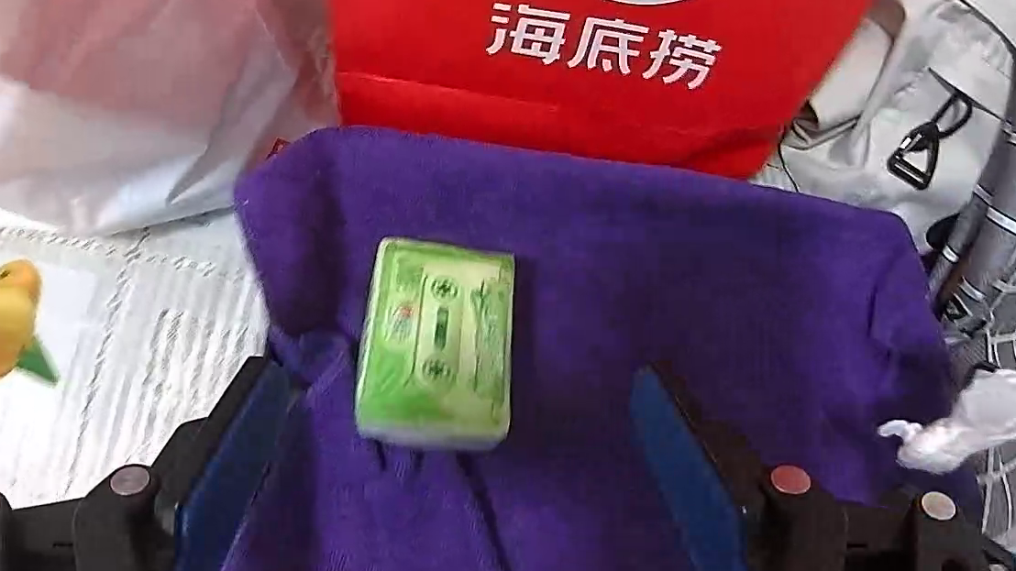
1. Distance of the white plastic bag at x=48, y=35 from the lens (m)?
Estimated at 0.129 m.
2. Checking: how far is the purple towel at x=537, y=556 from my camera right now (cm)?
Roughly 18.6 cm from the viewpoint.
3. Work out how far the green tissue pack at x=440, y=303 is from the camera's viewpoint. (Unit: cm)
That's 20.7 cm.
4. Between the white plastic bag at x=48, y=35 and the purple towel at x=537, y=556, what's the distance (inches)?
9.6 in or so.
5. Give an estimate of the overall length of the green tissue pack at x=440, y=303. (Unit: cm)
Best guess, 7.8 cm.
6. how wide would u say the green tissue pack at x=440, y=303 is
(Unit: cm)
5.3 cm
